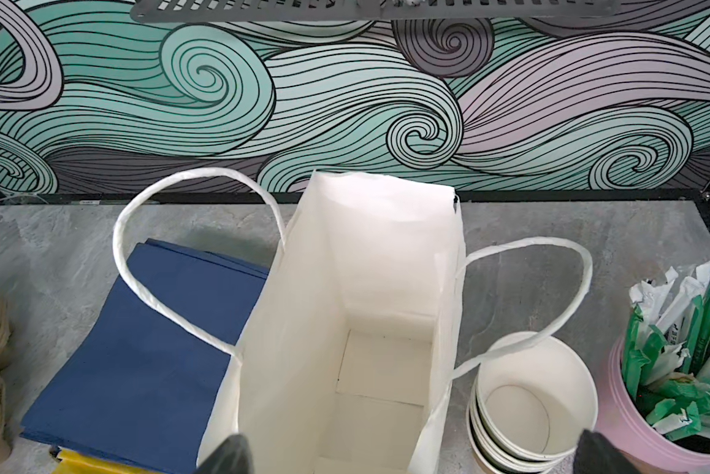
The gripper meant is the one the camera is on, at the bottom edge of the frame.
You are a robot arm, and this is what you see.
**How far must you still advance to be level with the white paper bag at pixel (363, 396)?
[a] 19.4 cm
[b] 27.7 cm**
b

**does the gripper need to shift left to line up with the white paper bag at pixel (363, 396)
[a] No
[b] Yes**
b

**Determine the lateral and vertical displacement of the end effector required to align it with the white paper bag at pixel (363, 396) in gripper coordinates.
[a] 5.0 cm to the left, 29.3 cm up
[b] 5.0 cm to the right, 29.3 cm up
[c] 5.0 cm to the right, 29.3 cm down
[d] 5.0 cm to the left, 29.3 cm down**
d

